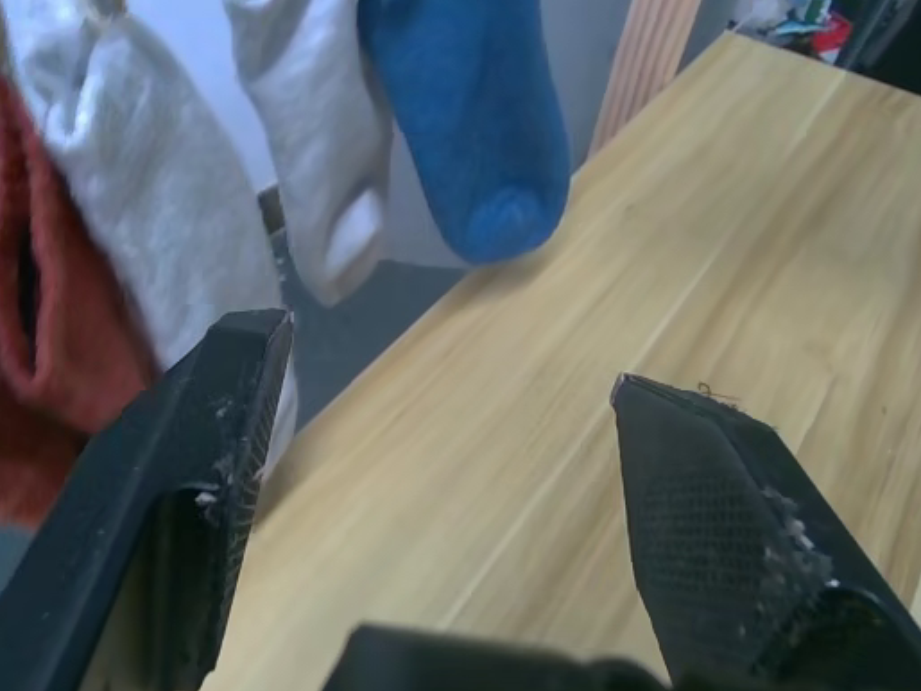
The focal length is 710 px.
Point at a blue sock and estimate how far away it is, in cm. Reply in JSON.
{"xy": [450, 15], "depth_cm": 24.9}
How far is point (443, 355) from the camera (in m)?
0.37
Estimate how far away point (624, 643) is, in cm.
26.1
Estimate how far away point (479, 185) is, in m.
0.30
